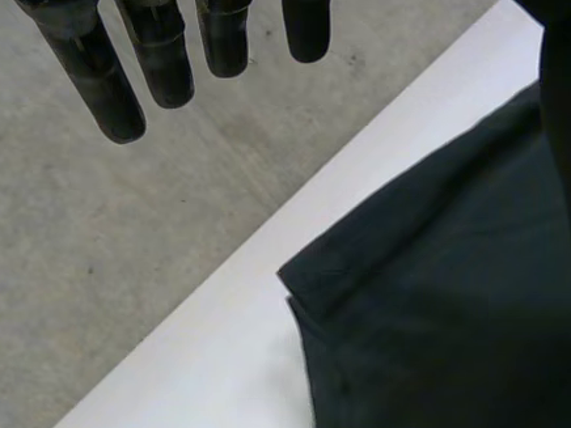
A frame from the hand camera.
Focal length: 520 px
what is distance of pixel 55,251 to the camera
Use m.

0.581

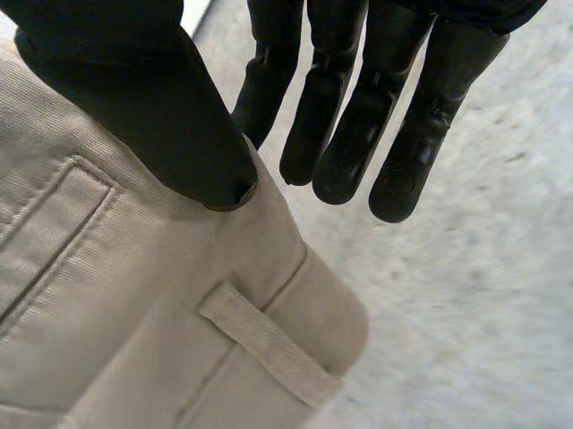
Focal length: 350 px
what is distance of pixel 499,291 to the camera
Use m.

0.446

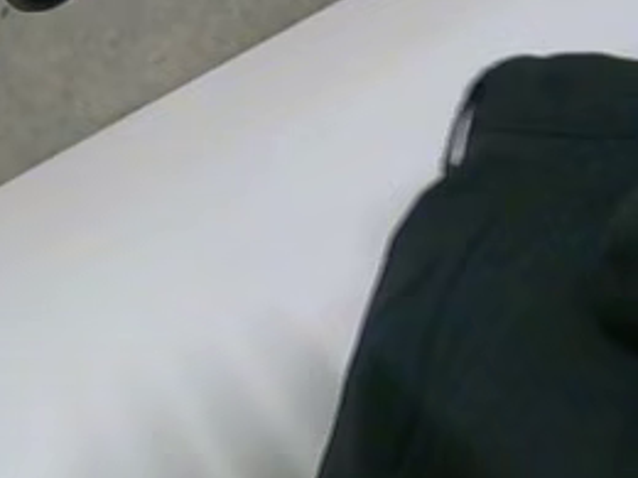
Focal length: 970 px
what is distance of pixel 126,408 to the camera
Use m.

0.352

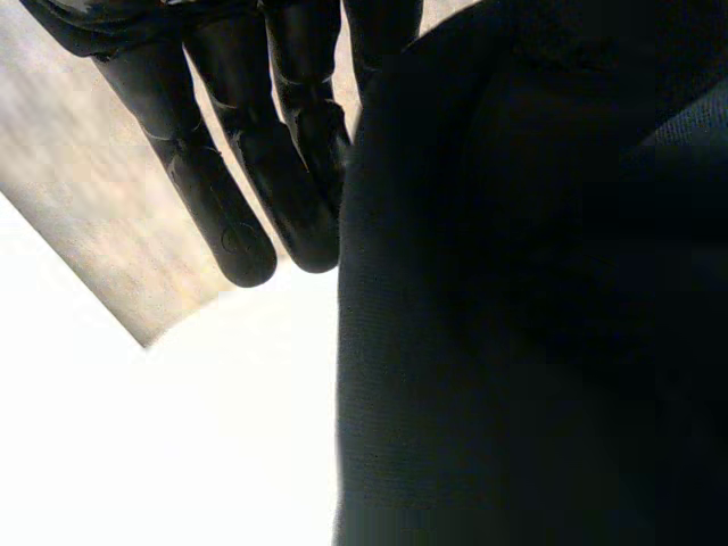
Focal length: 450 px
what is distance of pixel 114,243 to the camera
Use m.

0.569

